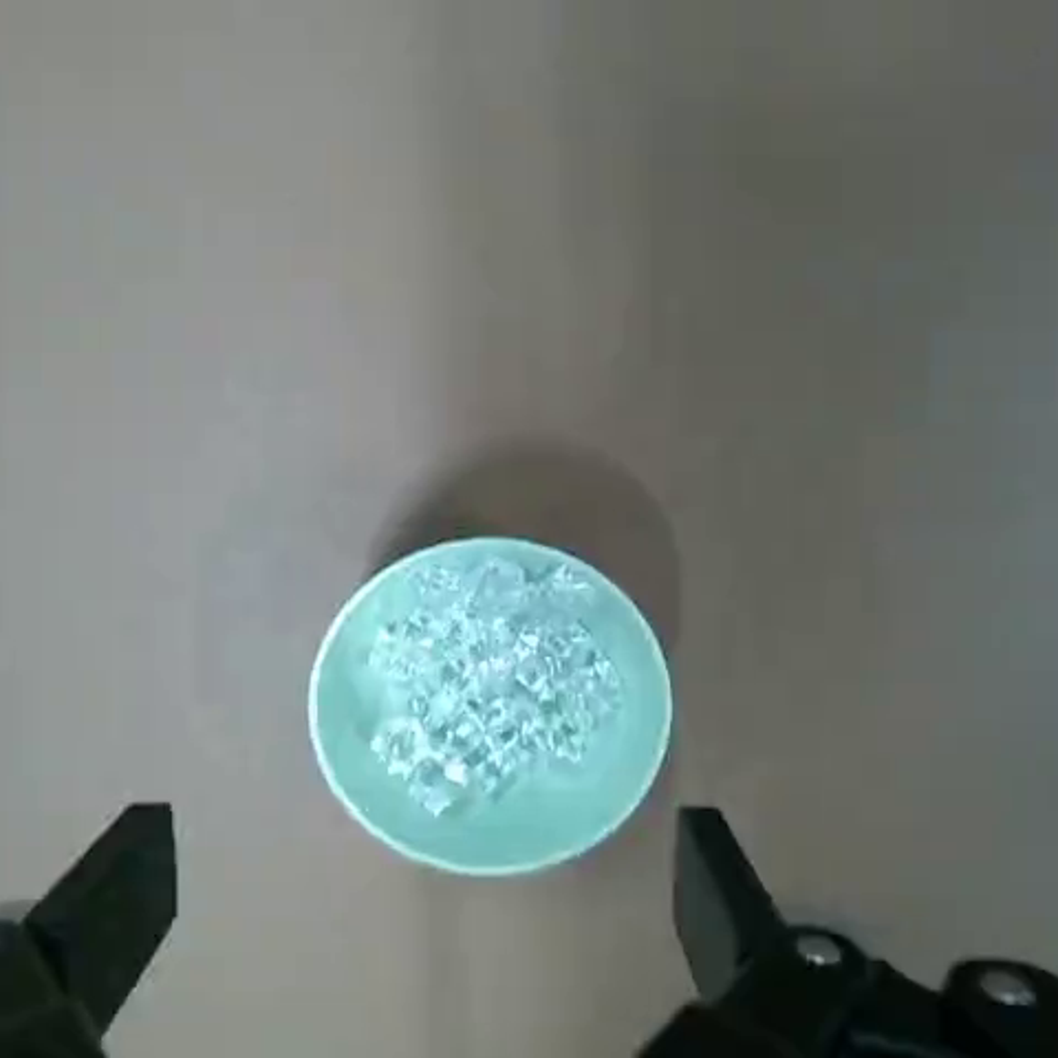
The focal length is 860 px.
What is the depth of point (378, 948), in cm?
40.2
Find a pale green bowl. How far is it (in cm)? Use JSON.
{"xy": [556, 814], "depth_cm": 34.7}
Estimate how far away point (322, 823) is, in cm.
38.9
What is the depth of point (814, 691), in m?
0.371
